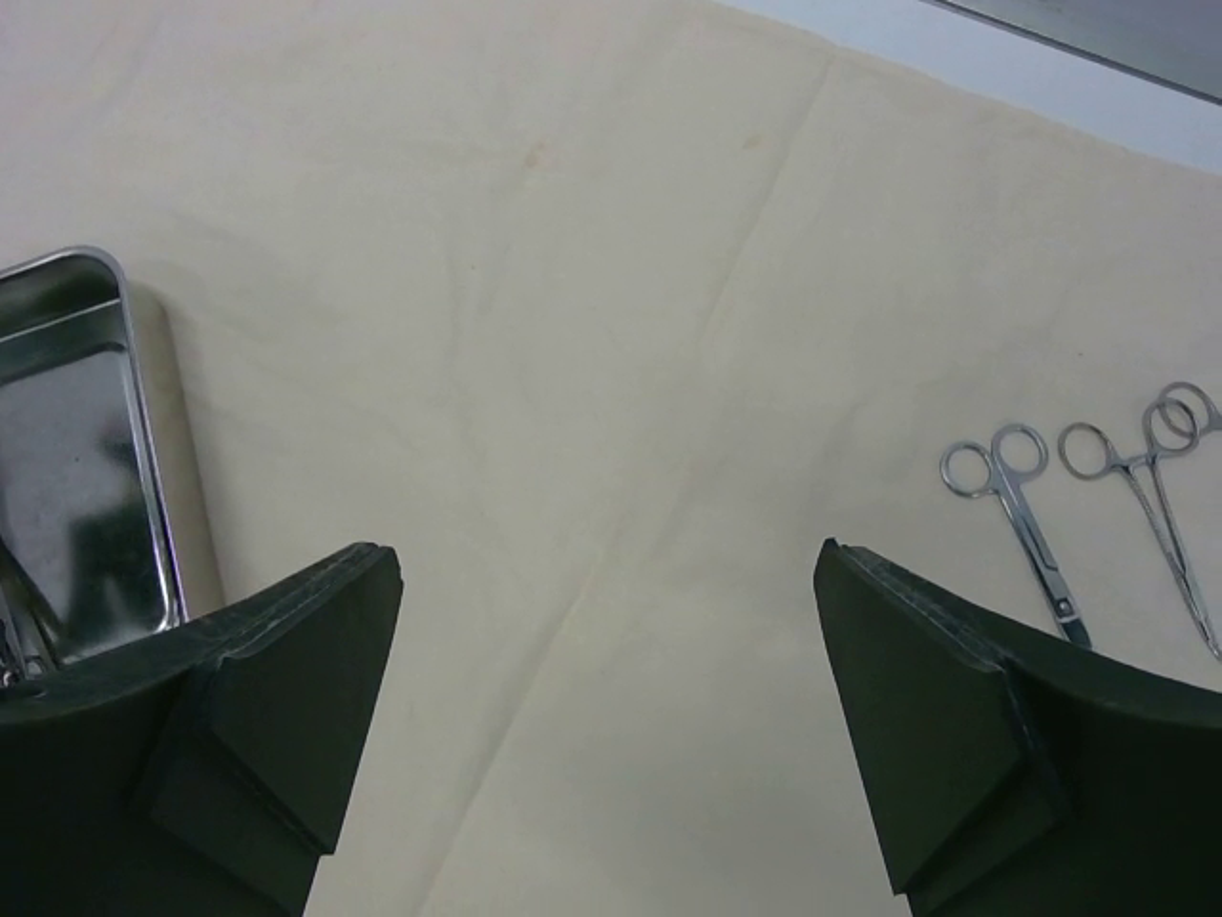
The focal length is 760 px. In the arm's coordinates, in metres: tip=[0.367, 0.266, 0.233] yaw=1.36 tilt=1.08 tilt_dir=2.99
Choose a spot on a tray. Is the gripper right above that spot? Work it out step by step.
Tray: at (77, 478)
Spot straight below the gripper: (649, 590)
Error right in the picture ≈ -0.313 m
Error up in the picture ≈ 0.058 m
Picture right, in the arm's axes = (cos(yaw), sin(yaw)) = (cos(1.36), sin(1.36)) = (0.209, 0.978)
Picture up, in the arm's axes = (-sin(yaw), cos(yaw)) = (-0.978, 0.209)
Move = error right * picture right + error up * picture up = -0.313 * (0.209, 0.978) + 0.058 * (-0.978, 0.209) = (-0.122, -0.294) m
Goal = tip + move = (0.367, 0.266) + (-0.122, -0.294) = (0.245, -0.028) m
Distance to move = sqrt((-0.122)^2 + (-0.294)^2) = 0.318 m
Lined up (within 0.02 m)? 0.318 >= 0.02, so no
